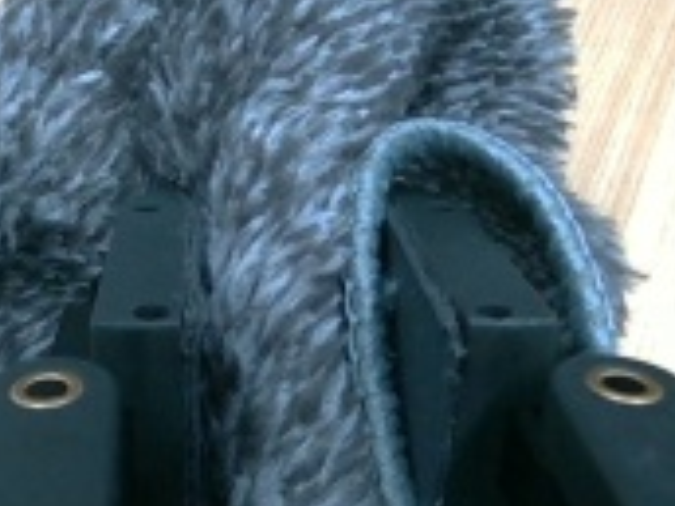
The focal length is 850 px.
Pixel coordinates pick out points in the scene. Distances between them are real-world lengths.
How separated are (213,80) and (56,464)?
58 mm

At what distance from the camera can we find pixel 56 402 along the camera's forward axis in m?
0.071

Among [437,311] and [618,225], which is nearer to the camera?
[437,311]

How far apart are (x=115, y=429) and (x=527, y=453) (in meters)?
0.038

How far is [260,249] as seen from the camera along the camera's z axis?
3.80 inches

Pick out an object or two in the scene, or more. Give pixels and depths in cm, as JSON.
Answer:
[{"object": "cloth", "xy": [52, 190], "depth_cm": 10.8}]

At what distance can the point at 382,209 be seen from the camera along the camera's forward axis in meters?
0.101

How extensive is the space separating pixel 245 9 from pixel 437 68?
0.025 m

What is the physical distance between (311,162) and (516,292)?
2.9 cm

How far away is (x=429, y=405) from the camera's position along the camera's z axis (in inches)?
3.44

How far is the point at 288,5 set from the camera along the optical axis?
106mm

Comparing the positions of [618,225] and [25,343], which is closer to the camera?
[25,343]

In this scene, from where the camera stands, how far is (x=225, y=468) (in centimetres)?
9.0

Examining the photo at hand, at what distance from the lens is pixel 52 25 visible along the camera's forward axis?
0.106 meters

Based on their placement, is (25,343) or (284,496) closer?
(284,496)

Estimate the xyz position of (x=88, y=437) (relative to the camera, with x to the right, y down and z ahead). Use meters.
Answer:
(-0.020, 0.015, 0.067)

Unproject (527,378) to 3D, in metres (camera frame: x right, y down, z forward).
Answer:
(0.018, 0.012, 0.082)

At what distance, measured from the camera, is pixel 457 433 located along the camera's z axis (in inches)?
3.27
